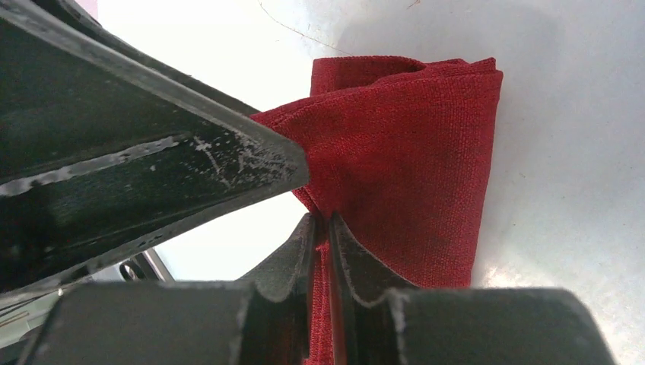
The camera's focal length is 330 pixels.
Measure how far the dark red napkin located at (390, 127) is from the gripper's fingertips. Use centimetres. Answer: 5.3 cm.
